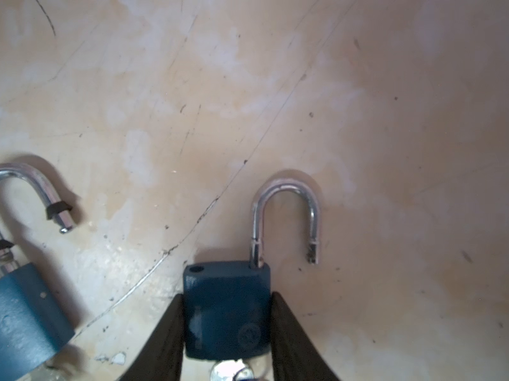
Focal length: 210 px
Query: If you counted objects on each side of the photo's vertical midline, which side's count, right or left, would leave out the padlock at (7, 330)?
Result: Right
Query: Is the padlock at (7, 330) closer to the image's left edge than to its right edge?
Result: Yes
